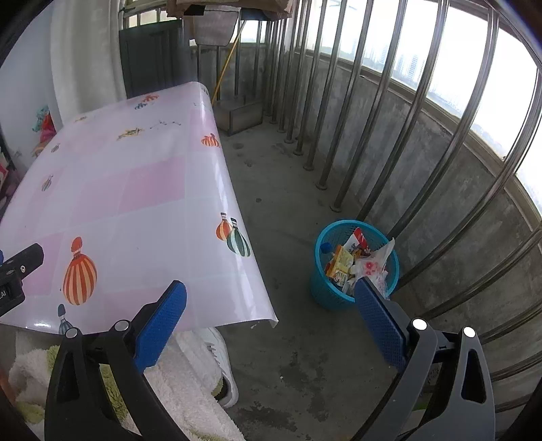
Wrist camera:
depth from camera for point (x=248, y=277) 18.4 centimeters
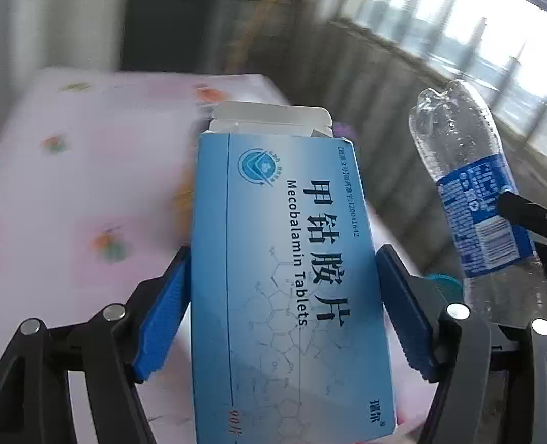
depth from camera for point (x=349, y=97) 125.5 centimeters
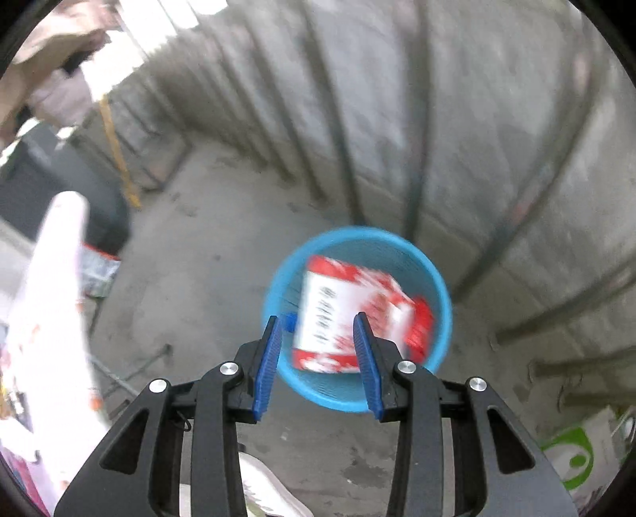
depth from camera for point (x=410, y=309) 28.2 centimeters
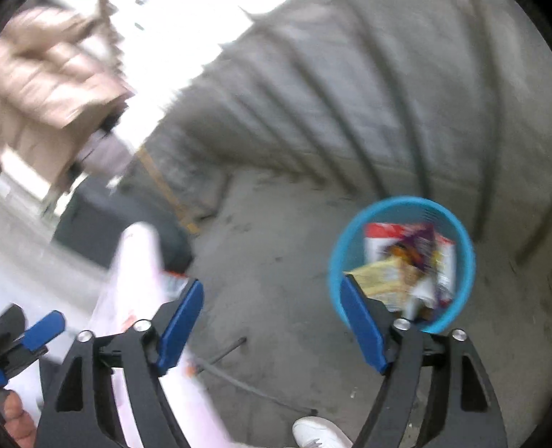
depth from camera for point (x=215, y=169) 133.2 centimeters
